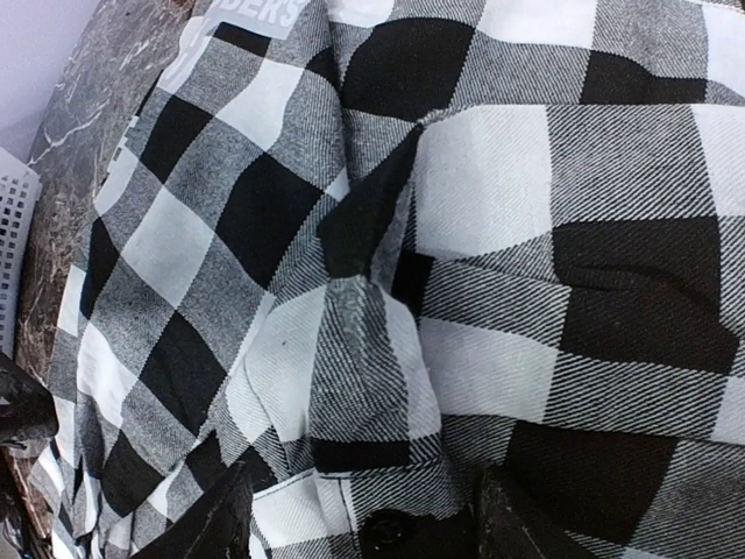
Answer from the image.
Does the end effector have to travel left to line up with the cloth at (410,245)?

nope

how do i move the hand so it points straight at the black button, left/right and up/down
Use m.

0.006m right / 0.001m down

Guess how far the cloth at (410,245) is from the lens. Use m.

roughly 0.103m

